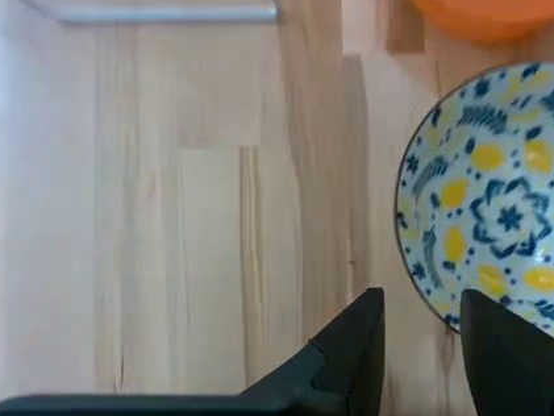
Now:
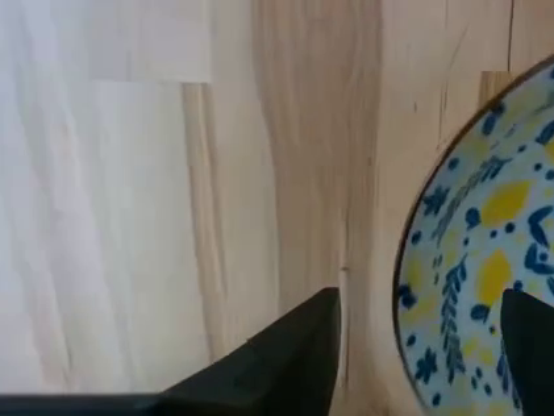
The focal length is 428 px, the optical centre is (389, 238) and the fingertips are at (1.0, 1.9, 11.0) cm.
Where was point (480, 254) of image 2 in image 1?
[443, 227]
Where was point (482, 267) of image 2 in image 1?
[446, 236]
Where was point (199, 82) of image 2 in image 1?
[252, 145]
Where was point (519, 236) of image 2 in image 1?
[466, 218]
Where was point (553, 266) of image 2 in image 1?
[492, 237]
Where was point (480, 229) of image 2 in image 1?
[441, 210]
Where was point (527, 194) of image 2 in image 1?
[465, 189]
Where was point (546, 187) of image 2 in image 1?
[477, 185]
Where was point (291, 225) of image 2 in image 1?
[312, 235]
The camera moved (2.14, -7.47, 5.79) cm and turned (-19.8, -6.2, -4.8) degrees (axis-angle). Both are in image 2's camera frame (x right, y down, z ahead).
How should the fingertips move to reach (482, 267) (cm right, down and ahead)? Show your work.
Match in image 1: (446, 236)
Lens distortion: small
With the camera's turn undone = (446, 236) rotated by (19.8, 6.2, 4.8) degrees = (506, 87)
Parallax in y = 87 - 267 = -180 px
Pixels from centre = 87 - 238 = -151 px
Depth = (focal length * move down - pixels from centre * move ahead) / parallax = (428 * (-7.47) - (-151) * 5.79) / (-180) = (-3197.16 - (-874.29)) / (-180) = -2322.87 / (-180) = 12.9 cm
Right of the camera = (x - centre x) * depth / focal length = (482 - 389) * 12.9 / 428 = 2.8 cm
Down from the camera = (y - centre y) * depth / focal length = (267 - 238) * 12.9 / 428 = 0.9 cm
Offset = (right, down, depth) - fingertips = (2.8, 0.9, 12.9) - (1.0, 1.9, 11.0) = (1.8, -1.0, 1.9) cm
Between the fingers? no
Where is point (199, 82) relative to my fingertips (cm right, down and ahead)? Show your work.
Match in image 1: (252, 145)
Lens distortion: small
With the camera's turn undone = (252, 145) rotated by (19.8, 6.2, 4.8) degrees = (301, -36)
Parallax in y = -36 - 82 = -118 px
Pixels from centre = -36 - 238 = -274 px
Depth = (focal length * move down - pixels from centre * move ahead) / parallax = (428 * (-7.47) - (-274) * 5.79) / (-118) = (-3197.16 - (-1586.46)) / (-118) = -1610.7 / (-118) = 13.7 cm
Right of the camera = (x - centre x) * depth / focal length = (199 - 389) * 13.7 / 428 = -6.1 cm
Down from the camera = (y - centre y) * depth / focal length = (82 - 238) * 13.7 / 428 = -5.0 cm
Offset = (right, down, depth) - fingertips = (-6.1, -5.0, 13.7) - (1.0, 1.9, 11.0) = (-7.1, -6.9, 2.7) cm
Between the fingers? no
